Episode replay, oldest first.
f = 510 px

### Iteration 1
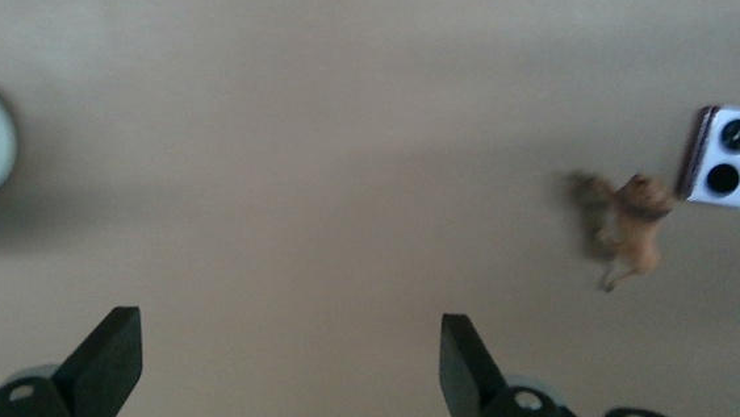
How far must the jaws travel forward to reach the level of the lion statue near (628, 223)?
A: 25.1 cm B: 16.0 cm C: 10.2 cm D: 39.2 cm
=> A
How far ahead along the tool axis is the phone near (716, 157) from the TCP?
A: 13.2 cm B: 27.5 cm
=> B

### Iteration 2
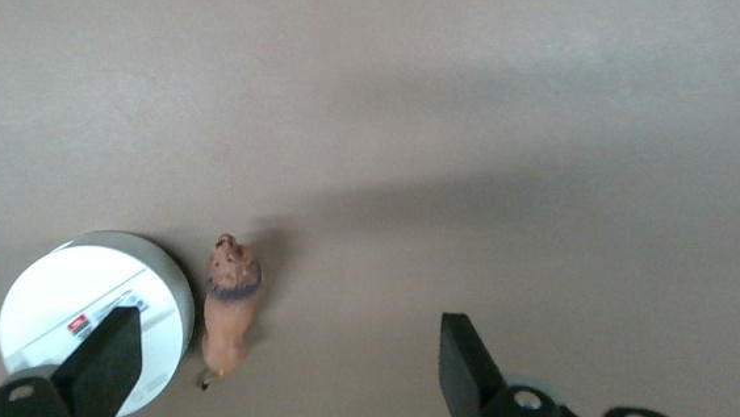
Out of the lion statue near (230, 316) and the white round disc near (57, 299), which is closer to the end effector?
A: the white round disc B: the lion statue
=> B
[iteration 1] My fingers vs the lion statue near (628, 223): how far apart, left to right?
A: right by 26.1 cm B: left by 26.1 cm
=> A
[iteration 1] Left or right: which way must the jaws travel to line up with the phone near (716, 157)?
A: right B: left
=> A
